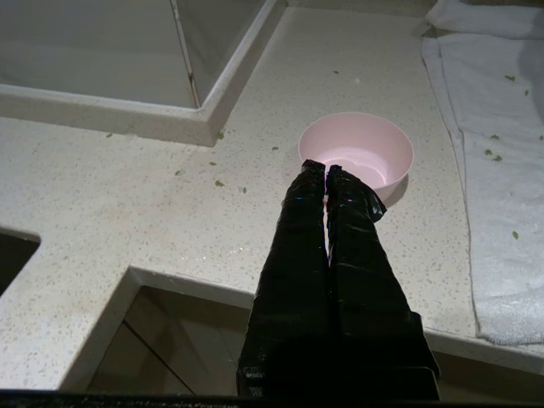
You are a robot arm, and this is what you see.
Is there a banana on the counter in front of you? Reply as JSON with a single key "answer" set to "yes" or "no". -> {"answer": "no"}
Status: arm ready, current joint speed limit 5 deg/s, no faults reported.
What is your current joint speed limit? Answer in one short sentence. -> My joint speed limit is 5 deg/s.
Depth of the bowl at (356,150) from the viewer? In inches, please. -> 17.0 inches
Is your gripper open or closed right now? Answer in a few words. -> Closed, or nearly so.
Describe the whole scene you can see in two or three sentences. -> My black gripper fingers reach over a pale speckled countertop towards a pink bowl. A white cloth lies on the right, and small green bits are scattered over the counter and cloth. At the upper left is a raised ledge, and there is an open gap below the counter's front edge.
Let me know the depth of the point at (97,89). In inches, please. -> 17.2 inches
